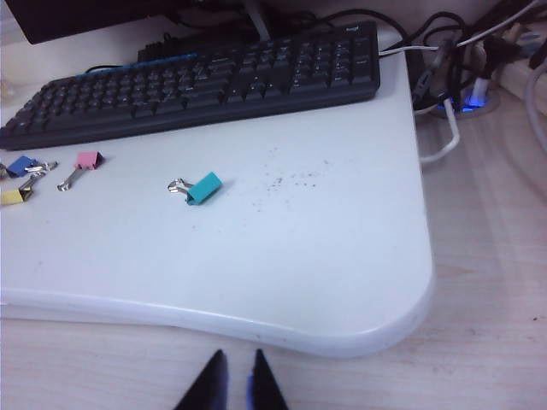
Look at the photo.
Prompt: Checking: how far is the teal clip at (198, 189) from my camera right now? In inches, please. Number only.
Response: 11.0

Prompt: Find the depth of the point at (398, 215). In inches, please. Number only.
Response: 9.0

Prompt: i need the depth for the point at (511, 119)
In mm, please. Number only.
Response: 381

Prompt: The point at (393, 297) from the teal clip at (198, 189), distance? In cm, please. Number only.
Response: 15.6

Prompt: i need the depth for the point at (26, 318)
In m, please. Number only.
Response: 0.300

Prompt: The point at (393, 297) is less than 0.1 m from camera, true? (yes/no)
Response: no

